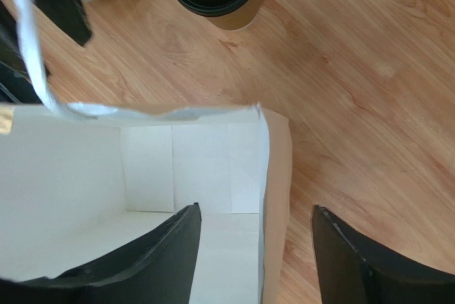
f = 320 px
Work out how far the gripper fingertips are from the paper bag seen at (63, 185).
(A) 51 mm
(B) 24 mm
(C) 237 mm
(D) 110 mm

C

